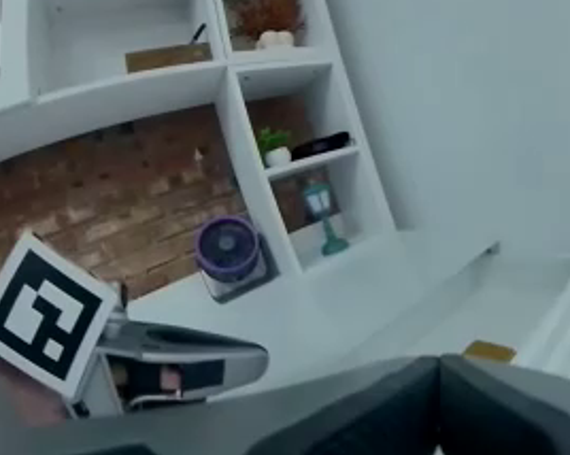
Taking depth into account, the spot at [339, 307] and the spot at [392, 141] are 0.560 meters apart.
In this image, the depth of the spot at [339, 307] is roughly 0.524 meters.
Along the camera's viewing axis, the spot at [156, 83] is 0.705 meters out.
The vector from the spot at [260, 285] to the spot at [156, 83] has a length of 0.516 meters.
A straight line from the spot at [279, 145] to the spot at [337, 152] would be 0.143 meters long.
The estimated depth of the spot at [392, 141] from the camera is 0.876 meters.
